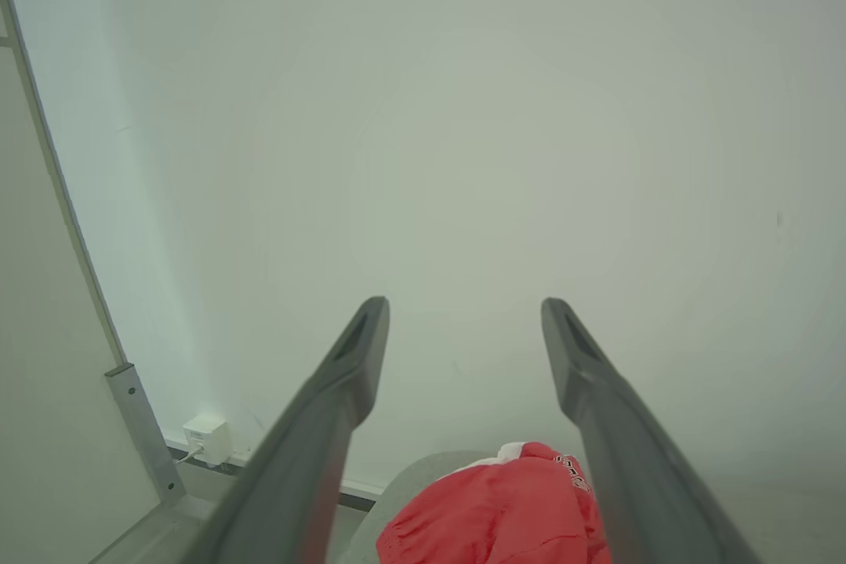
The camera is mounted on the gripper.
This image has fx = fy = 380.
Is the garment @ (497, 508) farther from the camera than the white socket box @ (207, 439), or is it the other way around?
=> white socket box
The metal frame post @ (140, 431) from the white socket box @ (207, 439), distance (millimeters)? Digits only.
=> 126
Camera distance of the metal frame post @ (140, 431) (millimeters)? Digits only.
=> 675
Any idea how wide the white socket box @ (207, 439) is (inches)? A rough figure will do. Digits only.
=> 3
